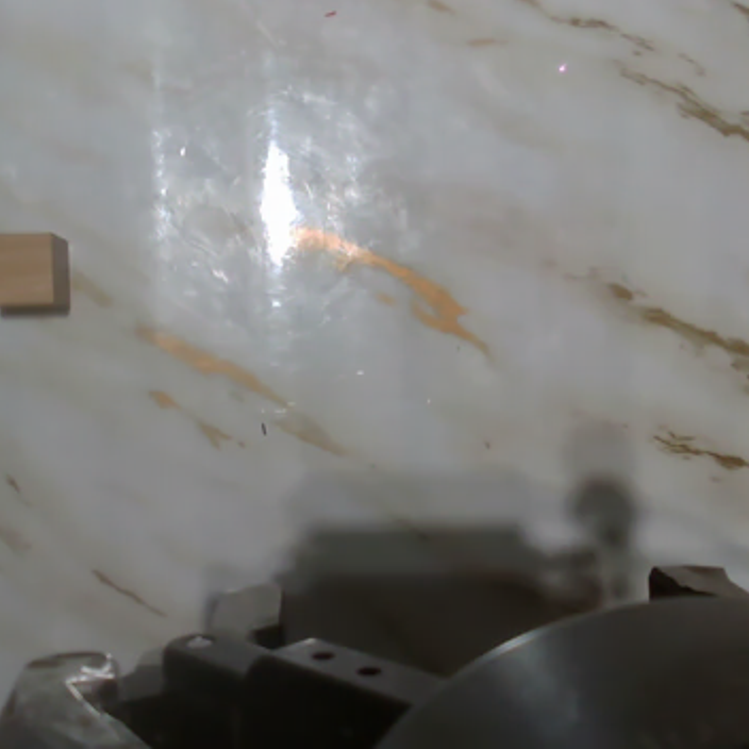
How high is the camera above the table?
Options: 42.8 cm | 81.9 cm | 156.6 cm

42.8 cm

